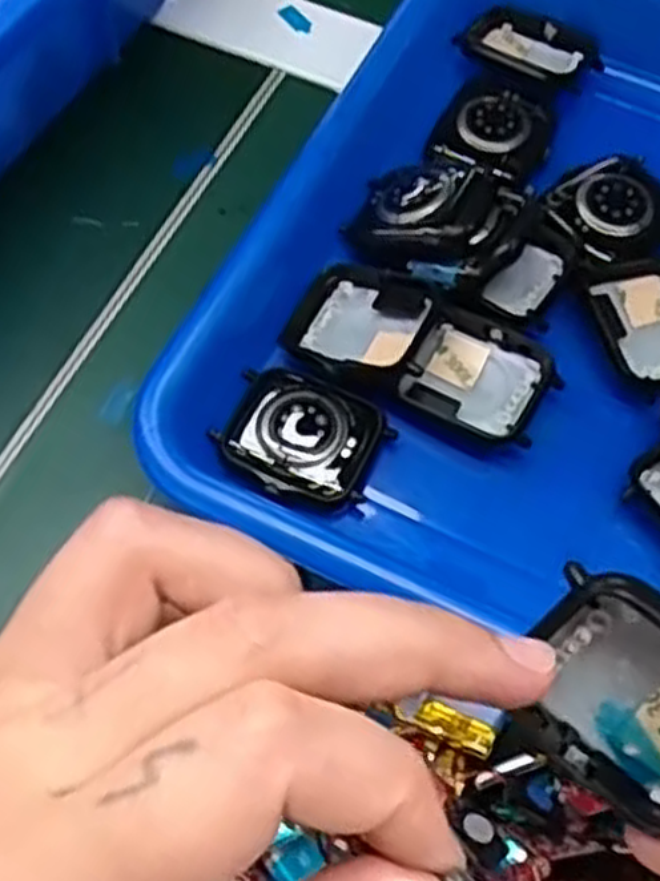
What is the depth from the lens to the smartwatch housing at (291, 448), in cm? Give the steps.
Edges: (238, 404), (368, 475)
Physical span across the line of sight ≈ 4.2 cm
Span in the image = sqrt((368 - 238)^2 + (475 - 404)^2) = 148 px
Focal length ≈ 990 px
Distance = focal length * physical span / span in the image = 990 * 4.2 / 148 = 28.1 cm
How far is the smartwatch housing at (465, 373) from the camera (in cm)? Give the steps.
Edges: (417, 347), (538, 404)
Physical span across the line of sight ≈ 3.9 cm
Span in the image = sqrt((538 - 417)^2 + (404 - 347)^2) = 134 px
Distance = focal length * physical span / span in the image = 990 * 3.9 / 134 = 28.8 cm
